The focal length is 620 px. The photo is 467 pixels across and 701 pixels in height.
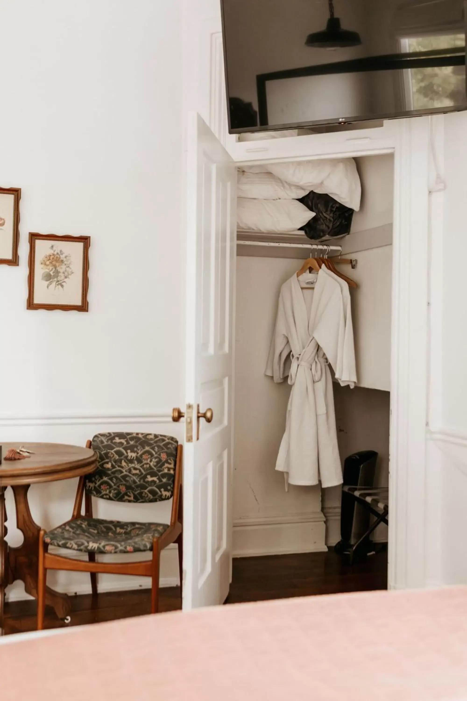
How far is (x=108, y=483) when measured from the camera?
3035 mm

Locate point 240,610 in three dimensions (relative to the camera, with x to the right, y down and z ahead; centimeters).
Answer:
(1, 51, 122)

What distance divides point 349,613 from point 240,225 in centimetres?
274

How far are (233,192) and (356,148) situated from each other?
0.63 m

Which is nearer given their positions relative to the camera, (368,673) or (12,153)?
(368,673)

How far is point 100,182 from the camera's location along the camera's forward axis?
3.23m

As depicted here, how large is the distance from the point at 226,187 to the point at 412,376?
124 centimetres

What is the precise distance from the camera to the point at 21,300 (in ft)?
10.2

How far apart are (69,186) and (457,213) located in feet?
6.25

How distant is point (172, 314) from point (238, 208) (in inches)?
30.9

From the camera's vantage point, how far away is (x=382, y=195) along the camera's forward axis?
3426 millimetres

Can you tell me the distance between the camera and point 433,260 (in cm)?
277

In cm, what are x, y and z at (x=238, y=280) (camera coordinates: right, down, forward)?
(3, -43, 381)

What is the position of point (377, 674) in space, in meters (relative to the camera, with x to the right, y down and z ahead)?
(0.22, 0.50, 0.96)

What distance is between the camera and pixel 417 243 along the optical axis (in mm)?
2771

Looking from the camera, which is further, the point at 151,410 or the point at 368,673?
the point at 151,410

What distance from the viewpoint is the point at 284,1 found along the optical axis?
8.52ft

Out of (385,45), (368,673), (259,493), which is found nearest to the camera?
(368,673)

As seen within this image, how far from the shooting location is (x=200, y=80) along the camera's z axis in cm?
315

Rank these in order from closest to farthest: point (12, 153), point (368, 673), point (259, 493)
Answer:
point (368, 673), point (12, 153), point (259, 493)

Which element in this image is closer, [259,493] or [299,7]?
[299,7]

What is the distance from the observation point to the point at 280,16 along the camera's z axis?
262 cm

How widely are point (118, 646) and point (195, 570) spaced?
4.68 ft
